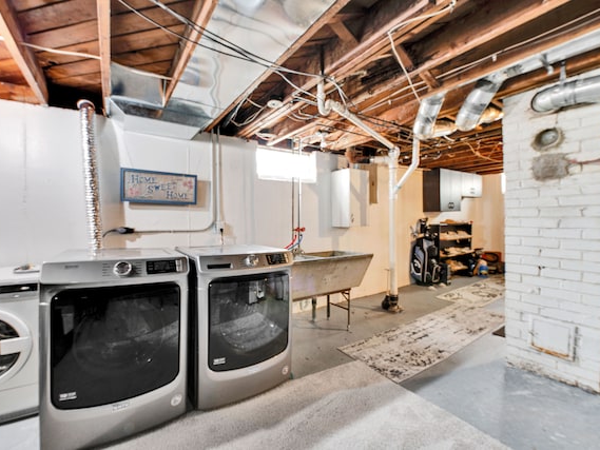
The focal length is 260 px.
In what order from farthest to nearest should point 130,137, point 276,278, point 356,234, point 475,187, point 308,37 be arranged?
point 475,187, point 356,234, point 130,137, point 276,278, point 308,37

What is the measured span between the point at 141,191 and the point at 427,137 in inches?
119

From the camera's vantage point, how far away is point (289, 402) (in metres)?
1.97

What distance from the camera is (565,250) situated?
2230 mm

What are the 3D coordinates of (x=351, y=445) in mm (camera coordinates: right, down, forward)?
(301, 1318, 1596)

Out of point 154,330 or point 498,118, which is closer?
point 154,330

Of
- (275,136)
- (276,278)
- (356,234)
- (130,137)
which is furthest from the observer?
(356,234)

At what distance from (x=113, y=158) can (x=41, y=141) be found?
54cm

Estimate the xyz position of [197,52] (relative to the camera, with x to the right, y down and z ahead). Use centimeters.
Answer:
(-59, -98, 148)

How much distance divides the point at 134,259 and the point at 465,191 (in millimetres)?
6650

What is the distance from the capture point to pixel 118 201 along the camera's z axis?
2556 millimetres

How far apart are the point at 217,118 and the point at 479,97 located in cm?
227

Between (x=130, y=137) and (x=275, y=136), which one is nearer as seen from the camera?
(x=130, y=137)

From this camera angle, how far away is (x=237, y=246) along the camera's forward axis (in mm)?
2552

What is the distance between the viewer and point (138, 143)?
8.66ft

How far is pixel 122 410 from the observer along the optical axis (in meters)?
1.52

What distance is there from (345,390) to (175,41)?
2.84 metres

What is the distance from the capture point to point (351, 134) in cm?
358

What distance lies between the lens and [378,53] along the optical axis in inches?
71.3

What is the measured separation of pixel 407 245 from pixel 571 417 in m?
3.81

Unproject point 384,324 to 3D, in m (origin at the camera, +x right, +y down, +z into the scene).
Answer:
(1.08, 1.29, 3.49)

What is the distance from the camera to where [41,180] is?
2.23 meters

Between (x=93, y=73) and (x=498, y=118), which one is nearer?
(x=93, y=73)
